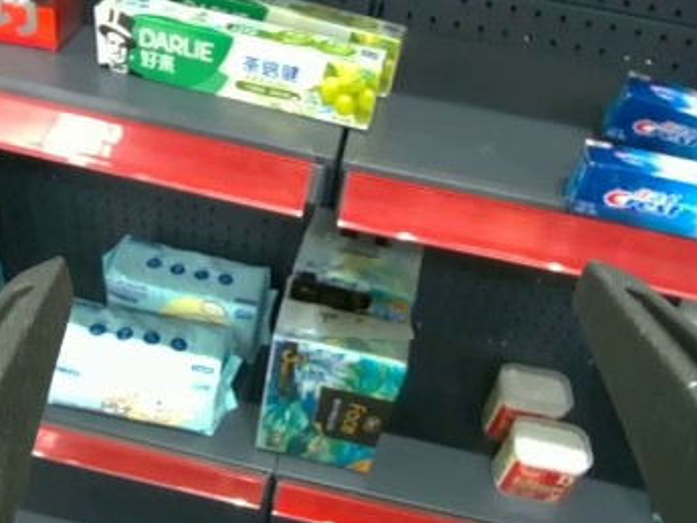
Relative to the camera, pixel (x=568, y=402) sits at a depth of 79.1 centimetres.
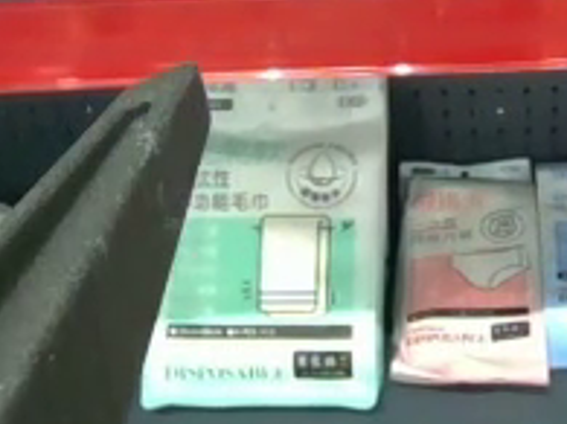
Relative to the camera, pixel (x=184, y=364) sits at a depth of 75.6 centimetres.
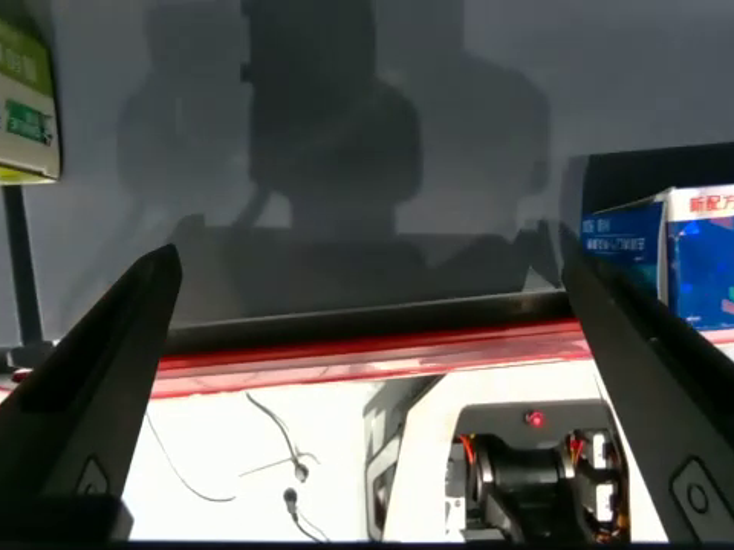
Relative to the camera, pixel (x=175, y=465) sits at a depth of 112.8 centimetres.
